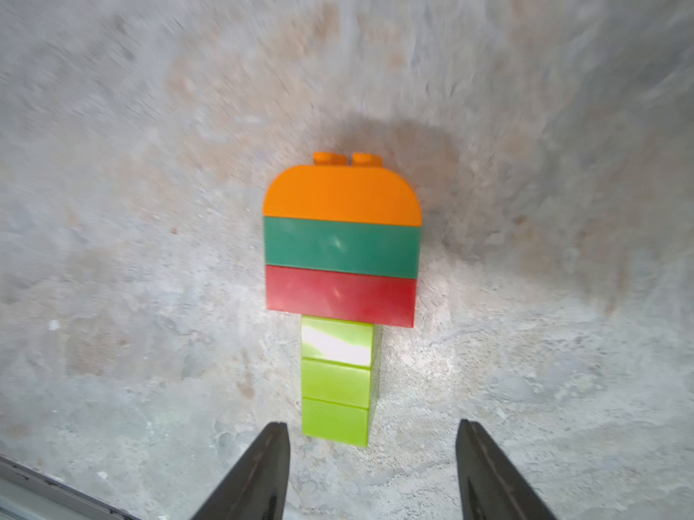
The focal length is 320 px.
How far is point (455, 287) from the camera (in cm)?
15.5
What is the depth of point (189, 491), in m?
0.22
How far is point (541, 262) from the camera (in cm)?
14.5
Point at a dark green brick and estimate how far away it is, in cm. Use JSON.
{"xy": [307, 244], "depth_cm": 12.2}
